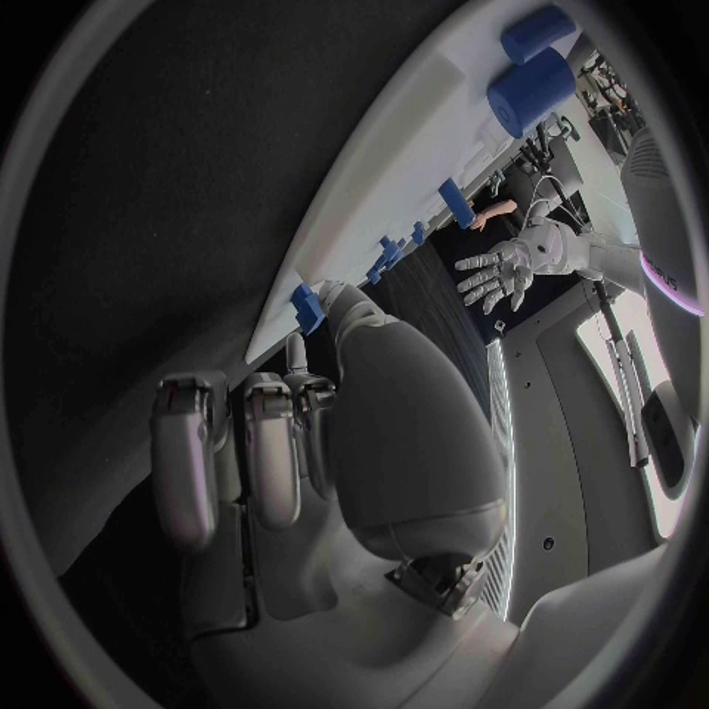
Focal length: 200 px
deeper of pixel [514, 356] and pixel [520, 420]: Pixel [514, 356].
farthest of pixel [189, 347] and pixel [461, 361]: Pixel [461, 361].
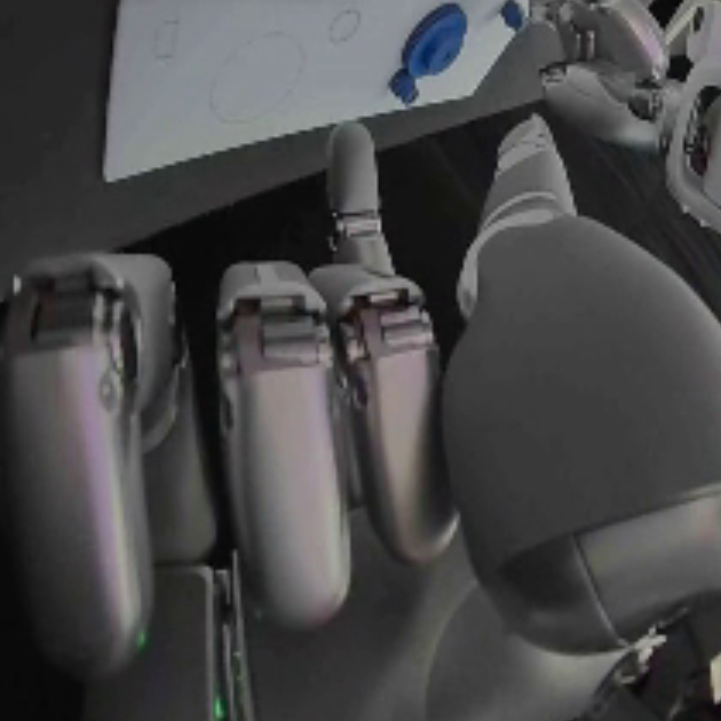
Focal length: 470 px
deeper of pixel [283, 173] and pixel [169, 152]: Pixel [283, 173].
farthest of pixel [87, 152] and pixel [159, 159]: Pixel [159, 159].
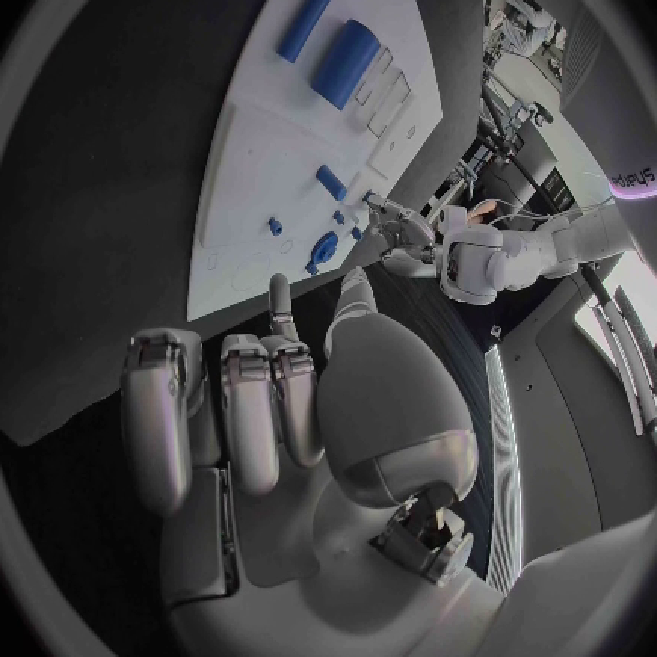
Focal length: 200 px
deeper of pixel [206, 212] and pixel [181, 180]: Pixel [206, 212].
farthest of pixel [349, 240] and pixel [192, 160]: Pixel [349, 240].
